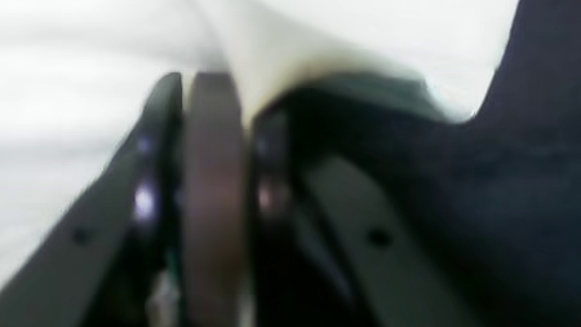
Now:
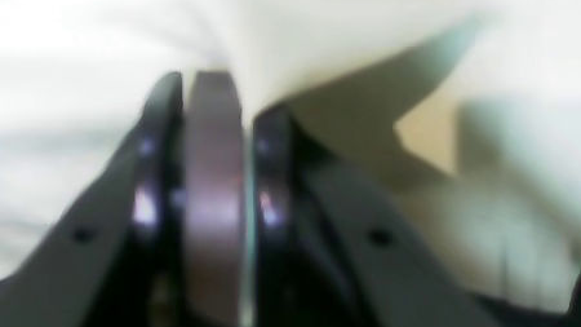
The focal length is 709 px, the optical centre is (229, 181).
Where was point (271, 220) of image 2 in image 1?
moved
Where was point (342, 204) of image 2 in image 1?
on the gripper
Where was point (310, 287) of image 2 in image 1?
on the gripper
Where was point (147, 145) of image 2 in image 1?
on the gripper
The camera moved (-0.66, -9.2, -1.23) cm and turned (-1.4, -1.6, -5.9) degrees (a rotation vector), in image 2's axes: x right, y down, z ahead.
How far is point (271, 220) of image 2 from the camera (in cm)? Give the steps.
In image 1: it moved, so can't triangulate
Depth ≈ 9.3 cm
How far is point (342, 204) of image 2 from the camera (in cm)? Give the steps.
In image 1: it moves with the camera, so can't triangulate
Depth ≈ 9.2 cm
